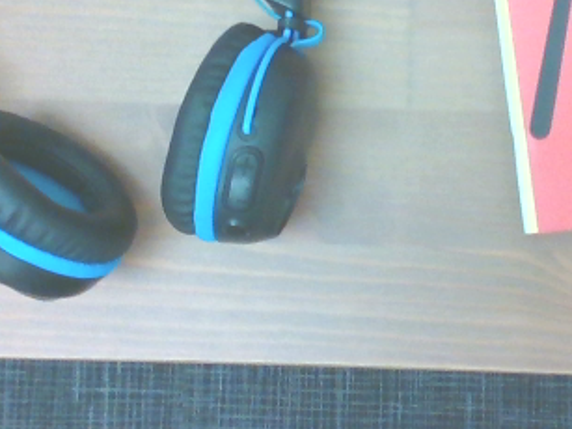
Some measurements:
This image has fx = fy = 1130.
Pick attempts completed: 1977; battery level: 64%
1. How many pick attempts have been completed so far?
1977 pick attempts
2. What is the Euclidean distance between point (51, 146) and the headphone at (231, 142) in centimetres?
7.6 centimetres
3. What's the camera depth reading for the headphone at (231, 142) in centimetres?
34.4 centimetres
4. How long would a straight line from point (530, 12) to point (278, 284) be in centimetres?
12.9 centimetres
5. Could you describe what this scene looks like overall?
A pair of black headphones with bright blue trim rests on a pale wooden surface, partly cut off at the left and top. A red item with a cream edge and a dark strip on it sits at the right. Along the bottom is a dark blue-grey woven-looking surface.
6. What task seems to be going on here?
No task is clearly underway, though the camera may be looking over the items on the table before picking one up.
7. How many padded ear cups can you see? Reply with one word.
Two
